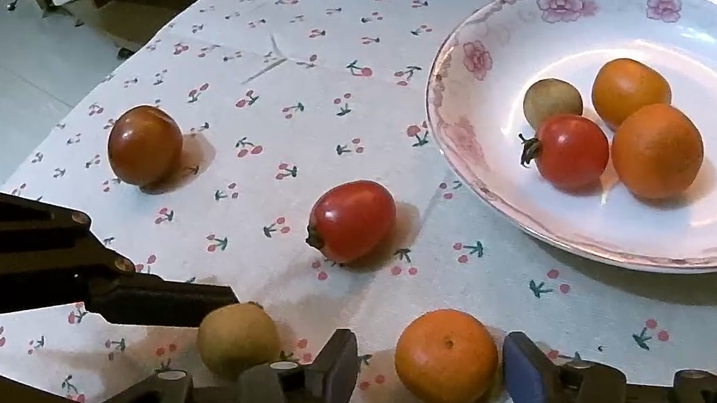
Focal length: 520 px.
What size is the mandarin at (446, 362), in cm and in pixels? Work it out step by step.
True size ≈ 2.7 cm
Opposite edges: (414, 395), (484, 325)
Apparent size = sqrt((484 - 414)^2 + (395 - 325)^2) = 99 px
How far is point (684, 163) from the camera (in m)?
0.146
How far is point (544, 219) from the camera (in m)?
0.159
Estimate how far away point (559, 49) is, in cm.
21.3
